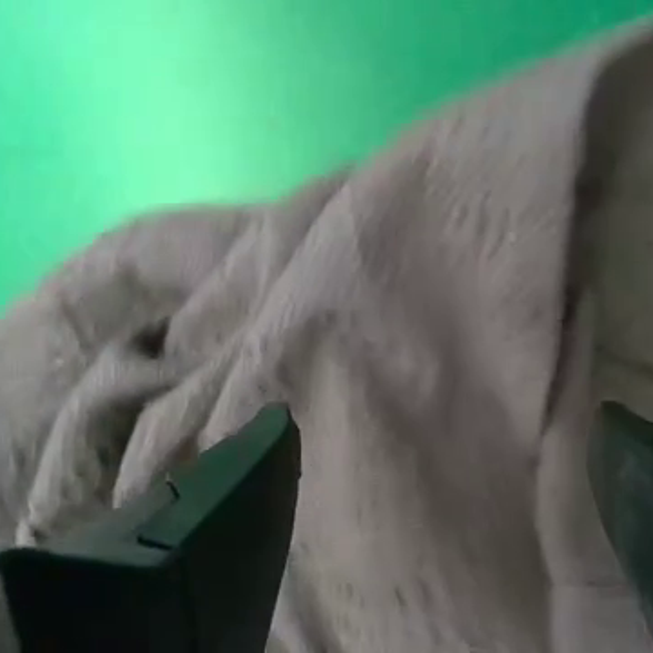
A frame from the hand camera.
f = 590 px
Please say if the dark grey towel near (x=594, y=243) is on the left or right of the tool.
right
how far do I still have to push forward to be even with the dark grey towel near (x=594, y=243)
0.057 meters
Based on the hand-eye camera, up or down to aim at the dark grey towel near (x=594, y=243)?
up
